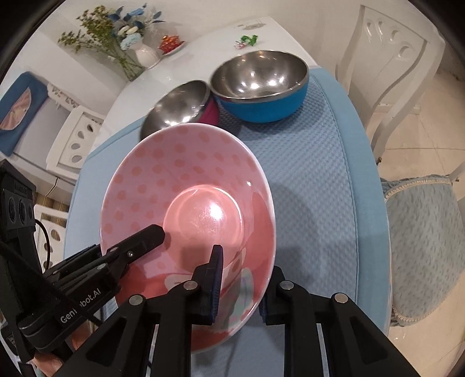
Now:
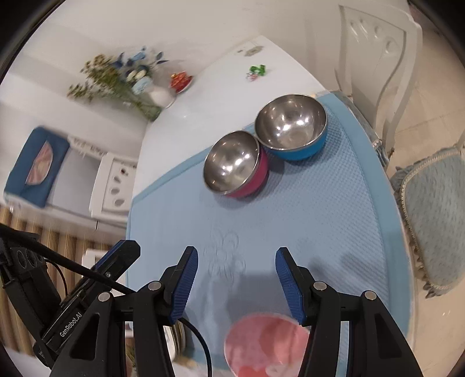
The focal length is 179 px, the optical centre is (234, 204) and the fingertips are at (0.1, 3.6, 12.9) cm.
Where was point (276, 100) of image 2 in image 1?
[249, 54]
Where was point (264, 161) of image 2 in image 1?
[211, 115]
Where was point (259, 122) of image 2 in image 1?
[220, 73]
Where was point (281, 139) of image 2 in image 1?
[243, 95]
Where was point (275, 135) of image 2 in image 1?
[238, 91]
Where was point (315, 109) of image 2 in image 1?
[295, 67]
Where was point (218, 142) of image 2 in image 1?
[168, 93]
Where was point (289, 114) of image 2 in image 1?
[261, 71]
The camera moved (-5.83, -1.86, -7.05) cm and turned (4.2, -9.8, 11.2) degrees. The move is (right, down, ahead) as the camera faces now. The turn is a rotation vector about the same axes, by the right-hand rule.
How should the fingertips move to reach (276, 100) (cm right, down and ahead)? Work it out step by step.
Same point in image 1: (249, 54)
Lens distortion: too large to triangulate
Depth ≈ 26.4 cm
Right of the camera ≈ 7.3 cm
Down from the camera ≈ -18.0 cm
From the fingertips = (right, down, depth) - fingertips = (7.3, -18.0, 26.4) - (0.1, 3.6, 12.9) = (7.2, -21.6, 13.5) cm
If I closed now, would that point be between the fingertips? no
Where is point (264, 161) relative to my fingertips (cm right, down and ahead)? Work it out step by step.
Same point in image 1: (211, 115)
Lens distortion: too large to triangulate
Depth ≈ 26.5 cm
Right of the camera ≈ 4.6 cm
Down from the camera ≈ -6.5 cm
From the fingertips = (right, down, depth) - fingertips = (4.6, -6.5, 26.5) - (0.1, 3.6, 12.9) = (4.5, -10.1, 13.6) cm
If I closed now, would that point be between the fingertips? no
